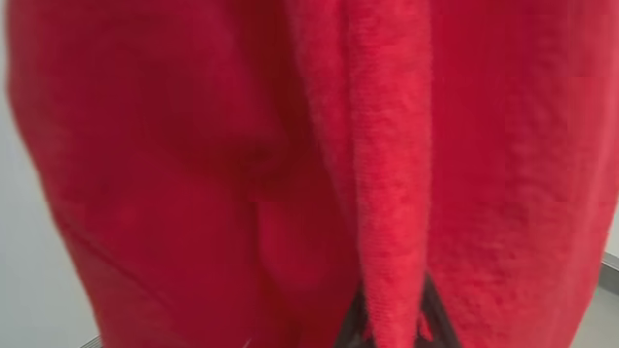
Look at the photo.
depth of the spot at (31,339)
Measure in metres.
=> ~0.520 metres
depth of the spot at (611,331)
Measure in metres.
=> ~0.570 metres
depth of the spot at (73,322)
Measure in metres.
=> ~0.546 metres
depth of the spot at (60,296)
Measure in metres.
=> ~0.529 metres
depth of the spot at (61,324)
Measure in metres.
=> ~0.537 metres
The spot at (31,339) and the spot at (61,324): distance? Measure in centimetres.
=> ~3.1 centimetres
